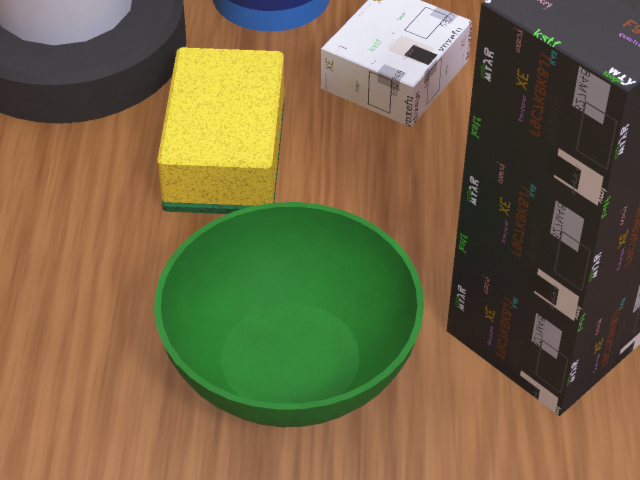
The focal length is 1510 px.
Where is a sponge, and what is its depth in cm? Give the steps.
Position in the image: (222, 130)
Opposite edges: (163, 128), (280, 134)
Size in pixels = sqrt((280 - 163)**2 + (134 - 128)**2) = 117 px
True size ~ 5.9 cm
Depth = focal length * true size / size in pixels = 1510 * 5.9 / 117 = 76.1 cm
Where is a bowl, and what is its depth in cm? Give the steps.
Position in the image: (289, 312)
Opposite edges: (155, 314), (422, 314)
Size in pixels = 422 - 155 = 267 px
True size ~ 11.7 cm
Depth = focal length * true size / size in pixels = 1510 * 11.7 / 267 = 66.2 cm
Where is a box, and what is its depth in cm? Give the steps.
Position in the image: (395, 57)
Opposite edges: (339, 30), (452, 78)
Size in pixels = sqrt((452 - 339)**2 + (78 - 30)**2) = 123 px
True size ~ 6.8 cm
Depth = focal length * true size / size in pixels = 1510 * 6.8 / 123 = 83.5 cm
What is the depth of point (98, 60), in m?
0.786
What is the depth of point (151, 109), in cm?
81.2
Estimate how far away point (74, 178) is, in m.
0.777
